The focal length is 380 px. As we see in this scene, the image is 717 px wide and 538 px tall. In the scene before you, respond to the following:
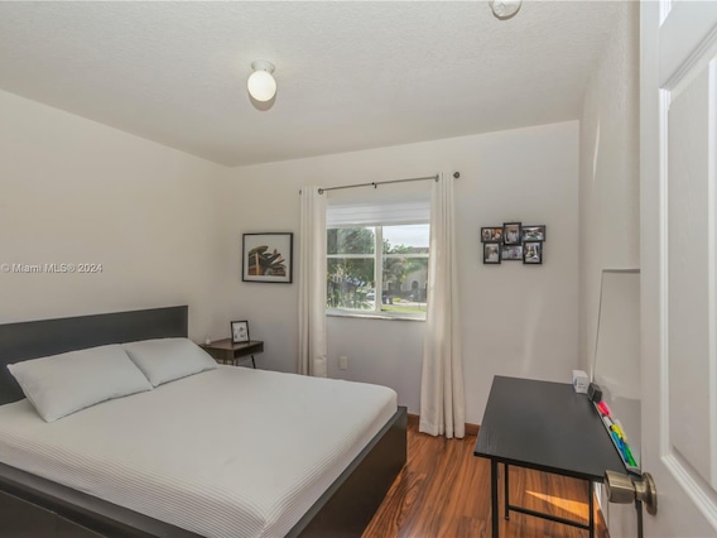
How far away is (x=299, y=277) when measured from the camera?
3.83 m

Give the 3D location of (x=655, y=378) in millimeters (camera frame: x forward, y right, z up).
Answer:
(766, 583, -215)

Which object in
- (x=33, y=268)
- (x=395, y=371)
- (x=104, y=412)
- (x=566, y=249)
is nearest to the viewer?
(x=104, y=412)

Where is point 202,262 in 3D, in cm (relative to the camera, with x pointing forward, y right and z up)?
(393, -165, 7)

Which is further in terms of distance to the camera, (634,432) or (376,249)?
(376,249)

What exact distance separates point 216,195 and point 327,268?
4.91 feet

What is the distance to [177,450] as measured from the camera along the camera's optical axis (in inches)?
66.1

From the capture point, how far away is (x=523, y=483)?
99.5 inches

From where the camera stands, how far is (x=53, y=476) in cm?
168

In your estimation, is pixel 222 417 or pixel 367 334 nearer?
pixel 222 417

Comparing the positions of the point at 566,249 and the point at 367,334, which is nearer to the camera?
the point at 566,249

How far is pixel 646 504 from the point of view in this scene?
788 mm

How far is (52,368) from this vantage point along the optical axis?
7.24 feet

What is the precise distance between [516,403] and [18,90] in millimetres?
3478

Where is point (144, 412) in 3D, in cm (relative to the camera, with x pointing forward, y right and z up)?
(212, -123, -82)

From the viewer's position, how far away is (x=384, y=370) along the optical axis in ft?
11.7

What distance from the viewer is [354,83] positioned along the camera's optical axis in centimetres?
231

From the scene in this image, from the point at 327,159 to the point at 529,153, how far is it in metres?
1.84

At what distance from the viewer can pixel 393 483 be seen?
7.99 feet

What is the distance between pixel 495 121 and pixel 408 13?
1520mm

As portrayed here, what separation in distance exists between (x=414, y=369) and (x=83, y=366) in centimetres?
253

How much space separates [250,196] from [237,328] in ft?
4.78

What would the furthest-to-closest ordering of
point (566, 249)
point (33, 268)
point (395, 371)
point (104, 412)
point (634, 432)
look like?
point (395, 371)
point (566, 249)
point (33, 268)
point (104, 412)
point (634, 432)
